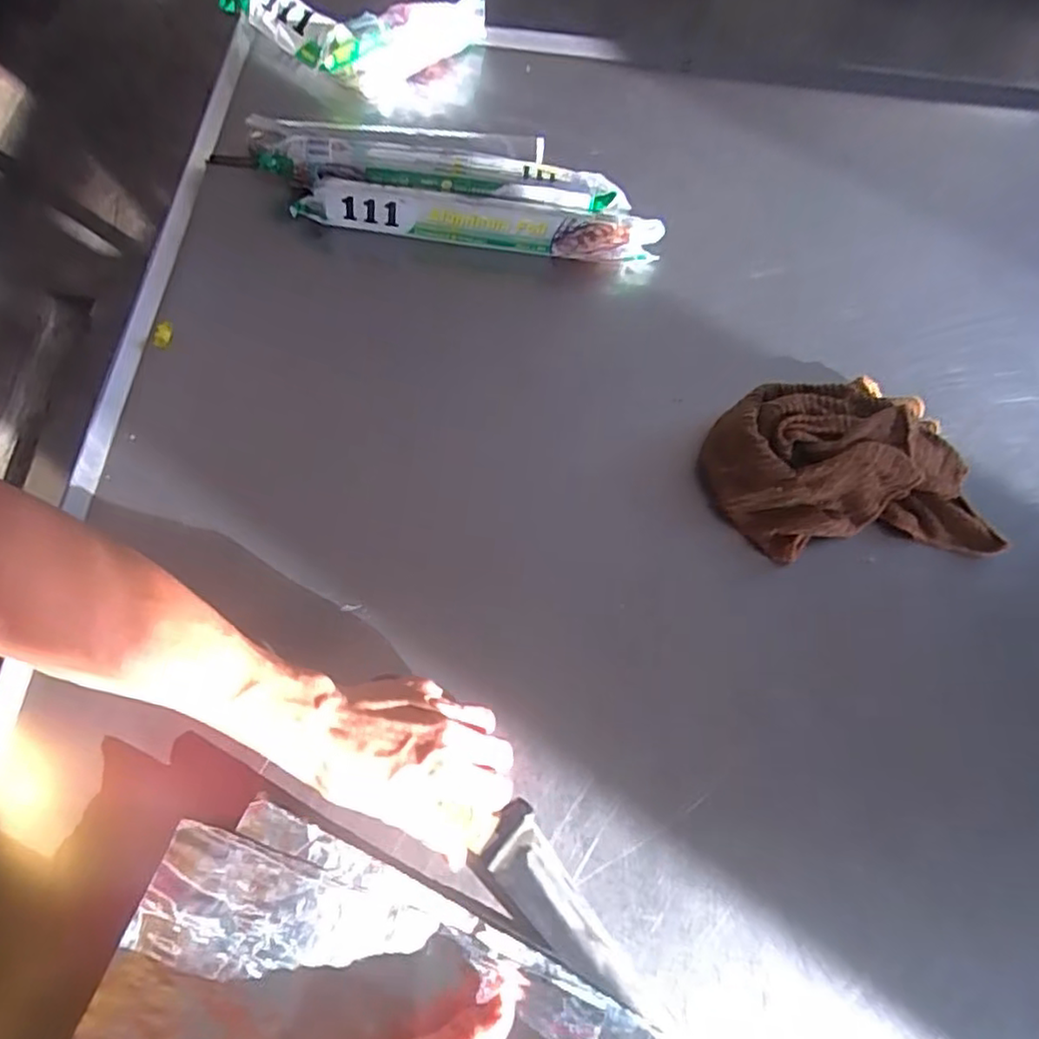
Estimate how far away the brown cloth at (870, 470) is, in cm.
55.4
